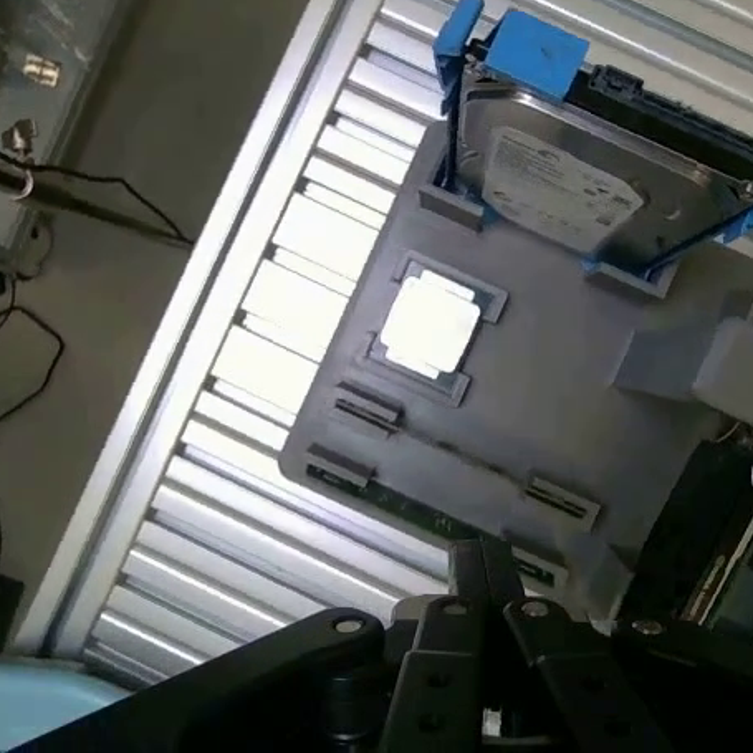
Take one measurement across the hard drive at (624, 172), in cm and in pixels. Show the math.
Physical size: about 9.7 cm
Opposite edges: (461, 97), (725, 219)
Size in the image = sqrt((725 - 461)^2 + (219 - 97)^2) = 291 px
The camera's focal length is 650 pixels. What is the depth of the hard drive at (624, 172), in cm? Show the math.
Depth = focal length * physical size / size in the image = 650 * 9.7 / 291 = 21.7 cm
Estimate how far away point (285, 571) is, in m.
0.36
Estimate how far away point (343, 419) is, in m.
0.34
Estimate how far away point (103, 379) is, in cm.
121.8
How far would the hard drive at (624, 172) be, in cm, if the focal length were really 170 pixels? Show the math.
Depth = focal length * physical size / size in the image = 170 * 9.7 / 291 = 5.7 cm
